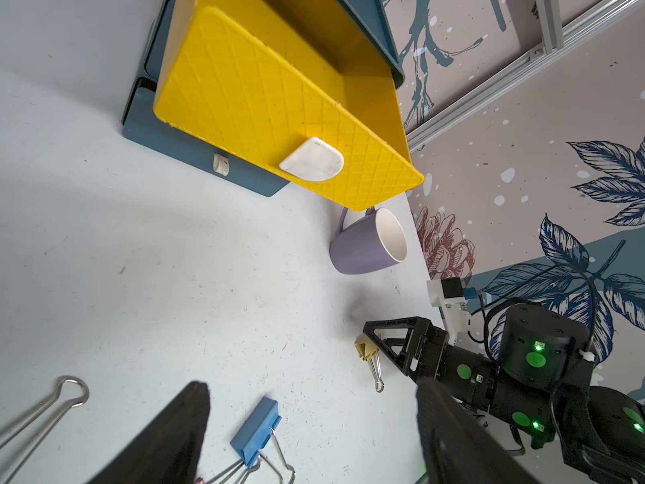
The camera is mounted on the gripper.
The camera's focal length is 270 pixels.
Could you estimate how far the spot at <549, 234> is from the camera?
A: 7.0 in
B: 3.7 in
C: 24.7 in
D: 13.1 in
C
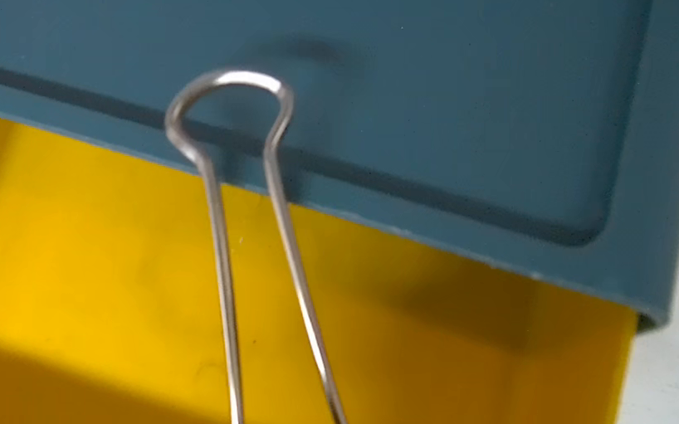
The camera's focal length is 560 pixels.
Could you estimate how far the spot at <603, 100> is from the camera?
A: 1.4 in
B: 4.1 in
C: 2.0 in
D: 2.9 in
B
